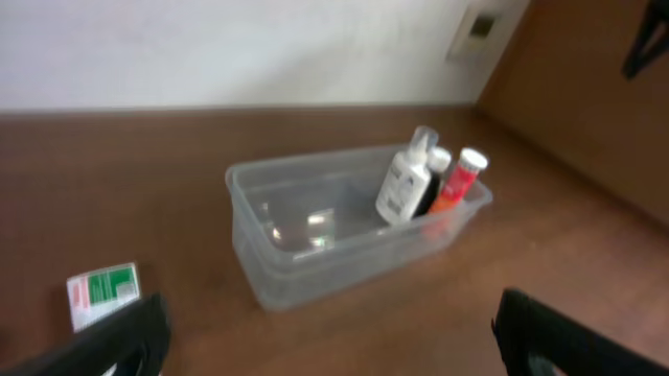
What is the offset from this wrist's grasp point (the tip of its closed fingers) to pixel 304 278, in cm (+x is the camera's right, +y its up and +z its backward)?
(-2.8, -5.1, -22.6)

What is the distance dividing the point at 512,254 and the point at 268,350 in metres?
0.40

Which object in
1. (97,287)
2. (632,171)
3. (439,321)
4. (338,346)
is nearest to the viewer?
(97,287)

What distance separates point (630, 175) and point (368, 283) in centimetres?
76.7

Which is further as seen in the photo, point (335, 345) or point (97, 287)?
point (335, 345)

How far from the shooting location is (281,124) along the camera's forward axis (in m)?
0.65

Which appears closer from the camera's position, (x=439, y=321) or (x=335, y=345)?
(x=335, y=345)

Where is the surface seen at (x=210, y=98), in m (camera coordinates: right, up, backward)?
(-0.229, 0.166, -0.622)

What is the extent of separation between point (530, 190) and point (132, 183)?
721mm

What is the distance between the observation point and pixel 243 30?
576mm

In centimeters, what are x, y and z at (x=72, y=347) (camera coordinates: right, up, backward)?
(-5.0, -3.0, -6.4)

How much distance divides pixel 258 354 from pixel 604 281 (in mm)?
540

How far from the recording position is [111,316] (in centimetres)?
7.7

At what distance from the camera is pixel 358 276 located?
38.7 cm

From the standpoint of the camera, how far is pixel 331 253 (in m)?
0.31

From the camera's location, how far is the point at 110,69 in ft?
1.68

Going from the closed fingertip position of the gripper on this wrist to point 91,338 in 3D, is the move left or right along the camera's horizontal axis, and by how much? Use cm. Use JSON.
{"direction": "left", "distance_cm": 4.8}

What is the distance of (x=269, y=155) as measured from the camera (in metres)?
0.56

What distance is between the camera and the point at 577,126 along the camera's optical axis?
33.86 inches

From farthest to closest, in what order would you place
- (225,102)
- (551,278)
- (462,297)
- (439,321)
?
(225,102), (551,278), (462,297), (439,321)

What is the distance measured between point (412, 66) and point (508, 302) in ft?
2.73

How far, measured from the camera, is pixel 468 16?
830 millimetres

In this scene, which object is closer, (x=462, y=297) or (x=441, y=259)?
(x=462, y=297)

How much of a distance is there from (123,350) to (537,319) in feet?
0.31

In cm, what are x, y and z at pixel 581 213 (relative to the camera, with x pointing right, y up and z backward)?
(50.1, -5.1, -68.3)

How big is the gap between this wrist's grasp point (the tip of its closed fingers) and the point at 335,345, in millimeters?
271

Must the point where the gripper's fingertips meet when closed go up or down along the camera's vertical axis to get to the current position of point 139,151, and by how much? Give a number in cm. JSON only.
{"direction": "up", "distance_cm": 8.7}
